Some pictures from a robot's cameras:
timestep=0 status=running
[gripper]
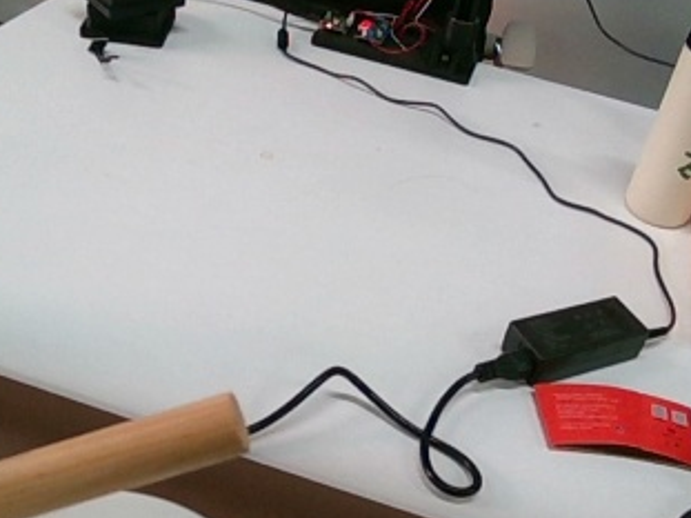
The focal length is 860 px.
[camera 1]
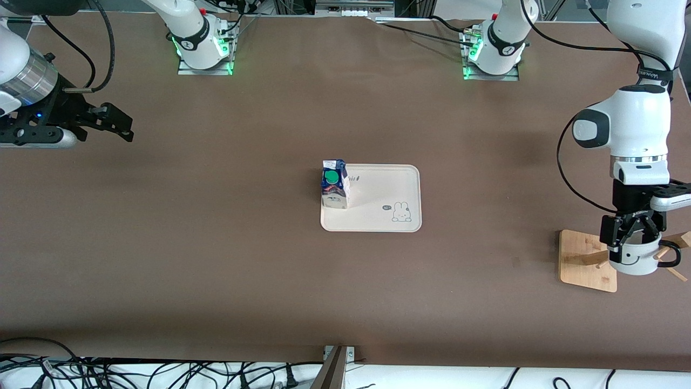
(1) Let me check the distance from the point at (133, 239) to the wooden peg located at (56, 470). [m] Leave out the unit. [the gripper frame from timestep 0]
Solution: 0.586
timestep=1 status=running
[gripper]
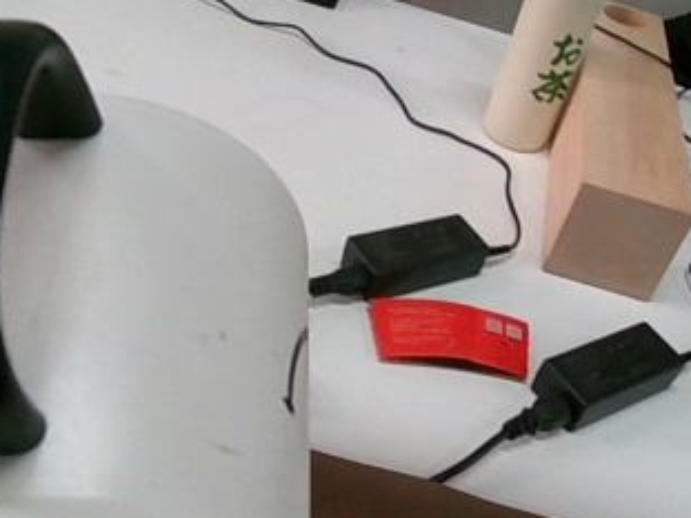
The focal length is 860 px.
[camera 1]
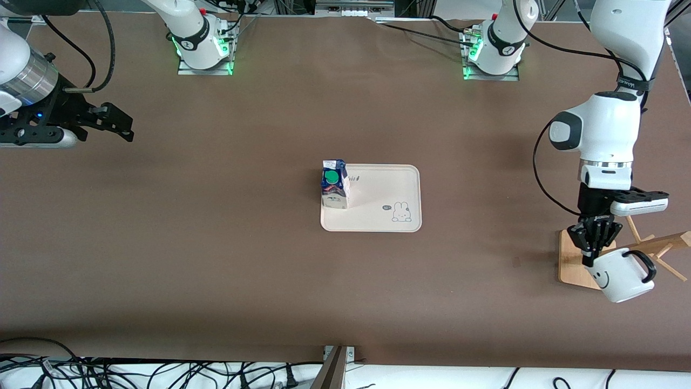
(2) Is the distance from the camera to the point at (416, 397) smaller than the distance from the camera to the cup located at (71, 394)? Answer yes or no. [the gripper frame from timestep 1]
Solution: no
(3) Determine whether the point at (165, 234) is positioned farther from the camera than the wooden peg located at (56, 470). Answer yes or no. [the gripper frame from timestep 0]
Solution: yes
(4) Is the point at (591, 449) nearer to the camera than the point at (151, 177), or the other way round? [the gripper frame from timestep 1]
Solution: point at (151, 177)
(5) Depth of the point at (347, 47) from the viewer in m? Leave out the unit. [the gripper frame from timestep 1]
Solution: 0.925
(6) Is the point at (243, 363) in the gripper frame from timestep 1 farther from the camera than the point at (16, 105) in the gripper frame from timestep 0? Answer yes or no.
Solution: no
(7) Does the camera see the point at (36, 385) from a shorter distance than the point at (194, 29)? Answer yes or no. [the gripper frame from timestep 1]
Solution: yes
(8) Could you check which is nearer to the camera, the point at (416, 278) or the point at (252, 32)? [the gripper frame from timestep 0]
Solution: point at (416, 278)
